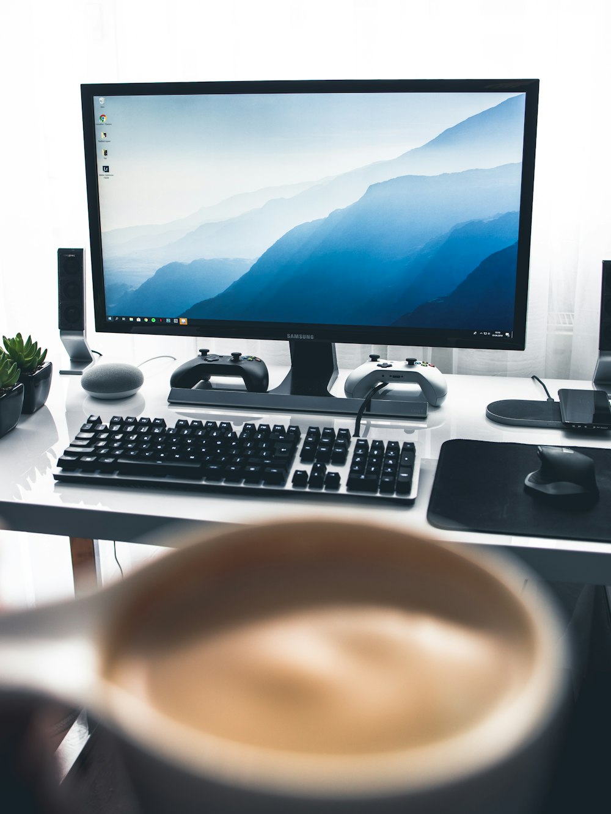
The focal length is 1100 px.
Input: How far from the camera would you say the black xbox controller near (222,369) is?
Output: 1.72 m
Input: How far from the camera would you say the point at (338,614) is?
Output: 0.75 m
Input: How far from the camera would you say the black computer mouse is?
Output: 1.32 m
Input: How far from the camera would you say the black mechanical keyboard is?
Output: 1.39 m
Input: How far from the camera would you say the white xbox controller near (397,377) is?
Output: 1.65 m
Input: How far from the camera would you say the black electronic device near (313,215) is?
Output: 1.63 m
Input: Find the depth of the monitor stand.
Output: 1.68 m
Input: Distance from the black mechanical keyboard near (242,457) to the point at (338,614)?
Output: 0.65 m
